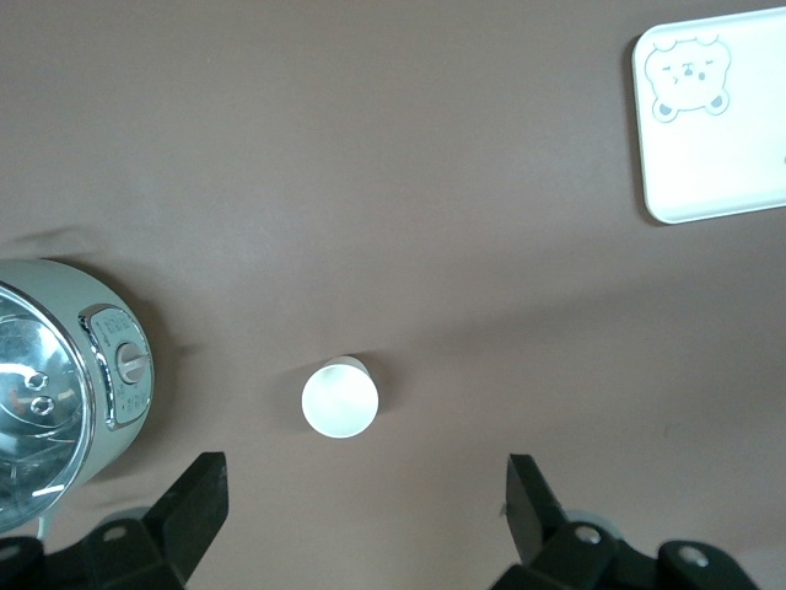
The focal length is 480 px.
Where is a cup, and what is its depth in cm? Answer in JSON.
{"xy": [340, 400], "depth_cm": 48.2}
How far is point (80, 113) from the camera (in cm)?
51.3
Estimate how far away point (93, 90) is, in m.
0.511
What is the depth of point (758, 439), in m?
0.604
